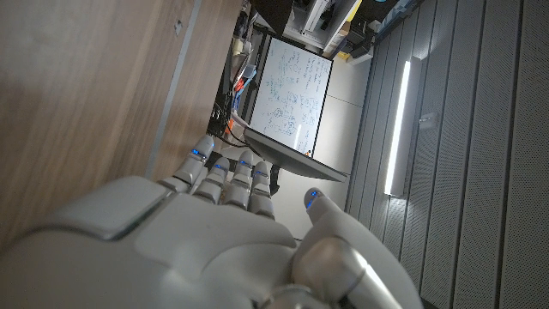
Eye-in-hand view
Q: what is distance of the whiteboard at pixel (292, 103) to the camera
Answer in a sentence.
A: I'd estimate 82.8 inches.
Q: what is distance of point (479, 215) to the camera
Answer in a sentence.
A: I'd estimate 43.6 inches.
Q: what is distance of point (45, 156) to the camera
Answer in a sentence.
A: I'd estimate 4.4 inches.
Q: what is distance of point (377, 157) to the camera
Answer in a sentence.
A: I'd estimate 81.8 inches.
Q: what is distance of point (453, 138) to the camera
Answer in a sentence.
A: I'd estimate 53.0 inches.
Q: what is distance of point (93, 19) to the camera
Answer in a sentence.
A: I'd estimate 4.7 inches.
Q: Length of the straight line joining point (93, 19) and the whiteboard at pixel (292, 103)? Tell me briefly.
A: Roughly 81.6 inches.
